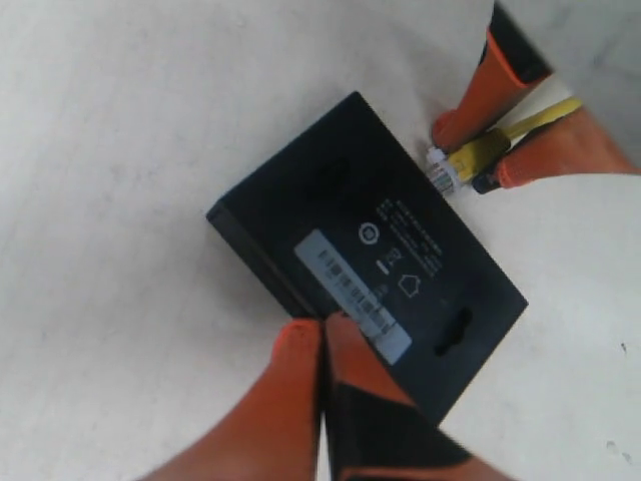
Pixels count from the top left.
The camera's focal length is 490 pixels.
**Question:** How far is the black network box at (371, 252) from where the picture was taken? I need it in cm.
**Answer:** ~13.0 cm

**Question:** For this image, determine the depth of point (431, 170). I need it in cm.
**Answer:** ~16.7 cm

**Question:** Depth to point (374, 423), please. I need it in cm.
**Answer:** ~7.3 cm

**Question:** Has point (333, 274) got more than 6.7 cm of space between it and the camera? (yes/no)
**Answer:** Yes

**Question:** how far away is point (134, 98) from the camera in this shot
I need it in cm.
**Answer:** ~13.8 cm

